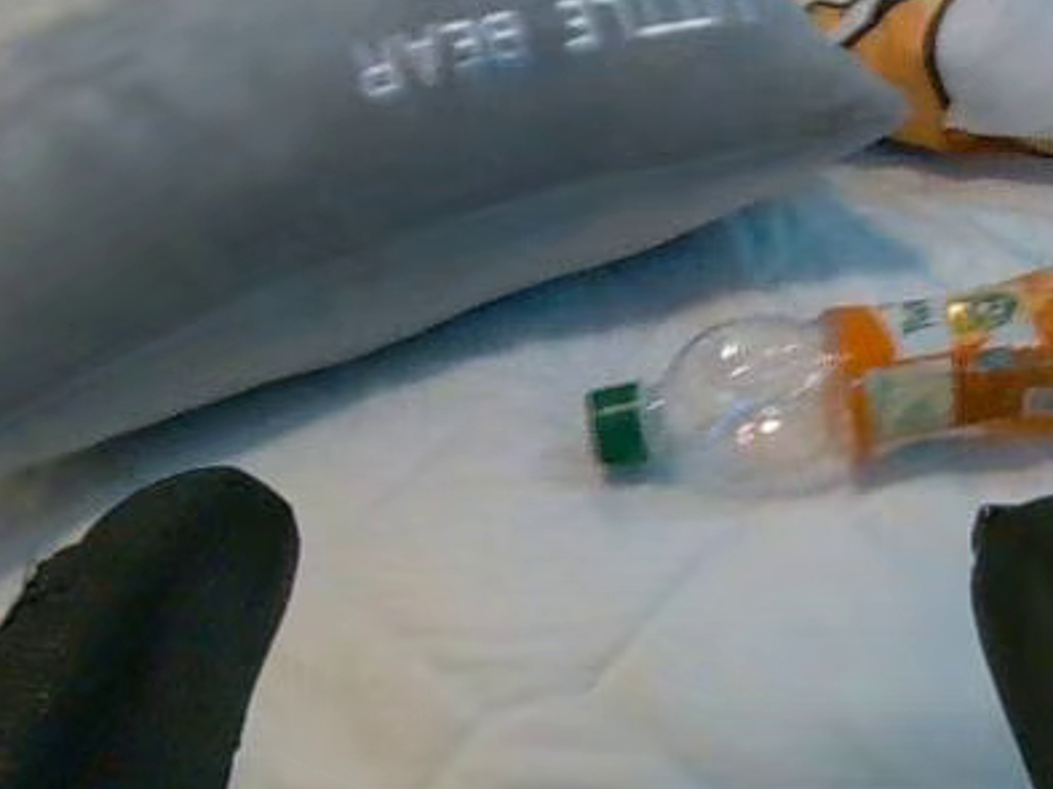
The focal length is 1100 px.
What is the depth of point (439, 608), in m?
0.376
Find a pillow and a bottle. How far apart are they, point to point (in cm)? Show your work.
Pillow: pixel (330, 137), depth ≈ 38.1 cm
Bottle: pixel (768, 399), depth ≈ 37.4 cm
Gap across the image ≈ 17.7 cm
Depth gap = 38.1 - 37.4 = 0.7 cm
Distance = sqrt(gap across the image^2 + depth gap^2) = sqrt(17.7^2 + 0.7^2) = 17.7 cm
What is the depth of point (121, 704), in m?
0.067
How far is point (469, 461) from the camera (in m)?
0.419
